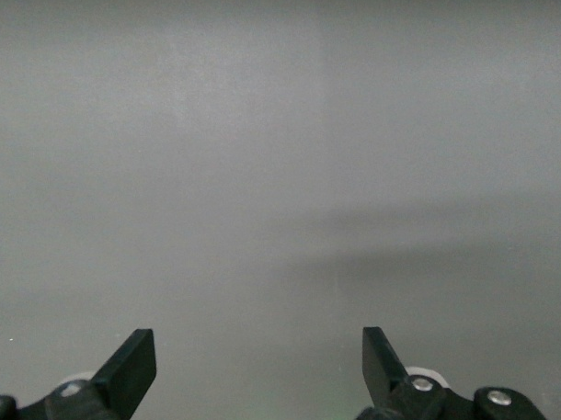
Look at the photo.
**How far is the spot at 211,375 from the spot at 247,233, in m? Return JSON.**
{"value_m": 0.27}

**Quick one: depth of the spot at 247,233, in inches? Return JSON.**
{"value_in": 22}

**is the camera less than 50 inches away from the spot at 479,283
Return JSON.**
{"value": true}

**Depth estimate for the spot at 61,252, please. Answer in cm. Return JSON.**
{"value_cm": 58}

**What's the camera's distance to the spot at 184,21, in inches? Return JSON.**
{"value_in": 20}

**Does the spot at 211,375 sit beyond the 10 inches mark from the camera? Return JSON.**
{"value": true}

